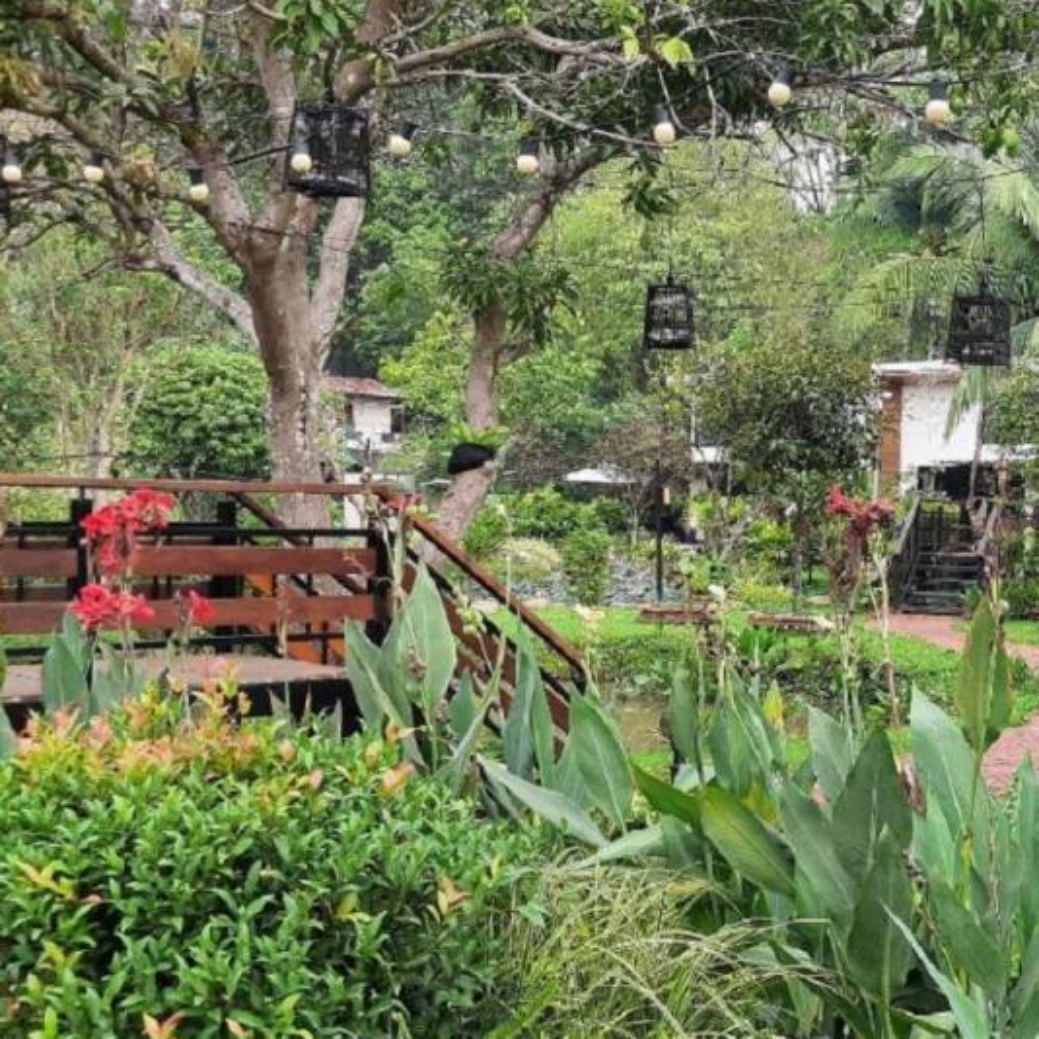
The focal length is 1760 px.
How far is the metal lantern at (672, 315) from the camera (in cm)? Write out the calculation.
Edges: (669, 278), (669, 352)
Real span: about 29.7 cm
Apparent span = 352 - 278 = 74 px
Depth = focal length * real span / apparent span = 1760 * 29.7 / 74 = 706.4 cm
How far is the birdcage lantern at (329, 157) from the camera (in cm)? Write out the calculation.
Edges: (330, 101), (330, 200)
Real span: about 27.7 cm
Apparent span = 200 - 101 = 99 px
Depth = focal length * real span / apparent span = 1760 * 27.7 / 99 = 492.4 cm
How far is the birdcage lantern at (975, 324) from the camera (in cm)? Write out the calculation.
Edges: (980, 289), (979, 367)
Real span: about 34.4 cm
Apparent span = sqrt((980 - 979)^2 + (367 - 289)^2) = 78 px
Depth = focal length * real span / apparent span = 1760 * 34.4 / 78 = 776.2 cm
